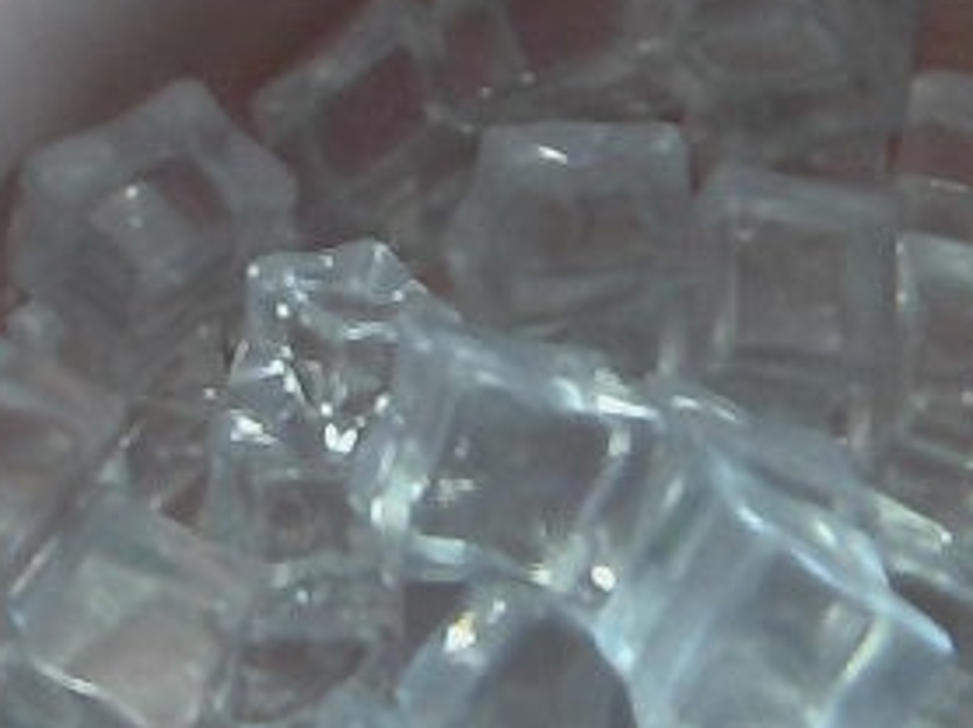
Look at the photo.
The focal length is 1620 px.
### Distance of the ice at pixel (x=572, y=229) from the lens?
Estimated at 17.4 centimetres.

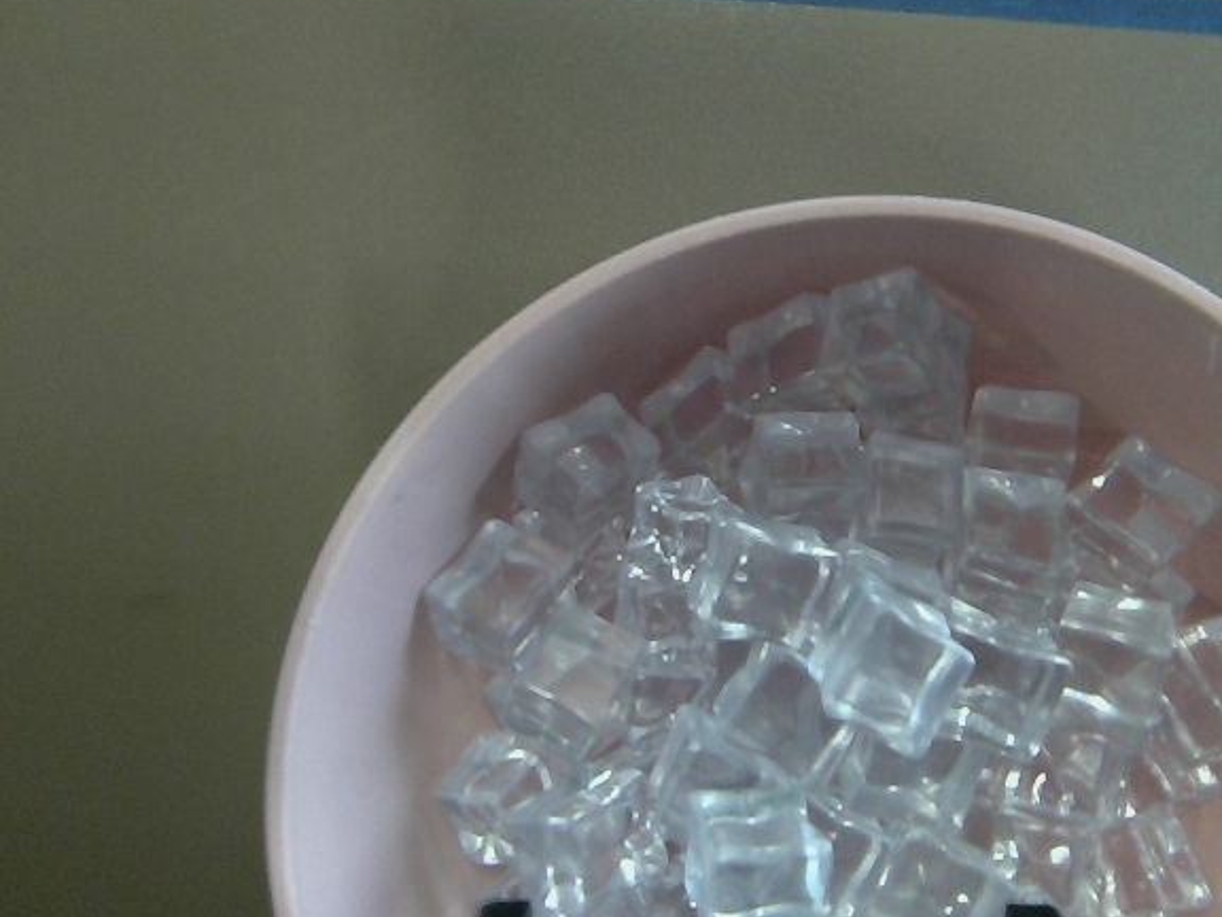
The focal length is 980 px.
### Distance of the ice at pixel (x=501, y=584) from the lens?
Estimated at 20.8 centimetres.

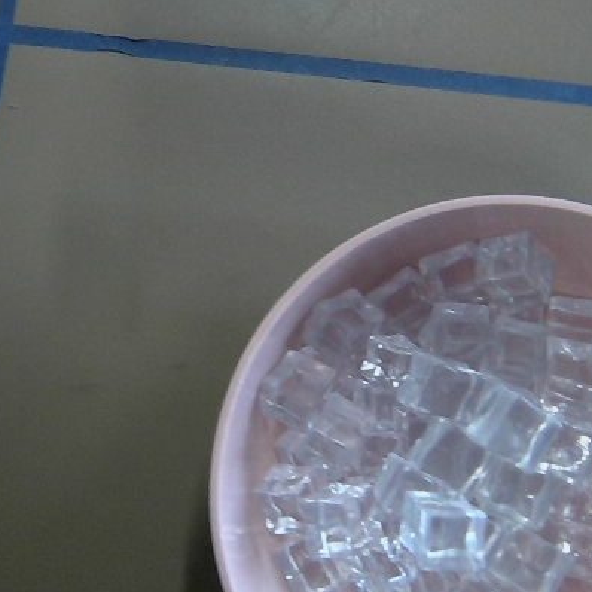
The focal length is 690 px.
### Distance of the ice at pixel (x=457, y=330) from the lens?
Estimated at 28.0 centimetres.

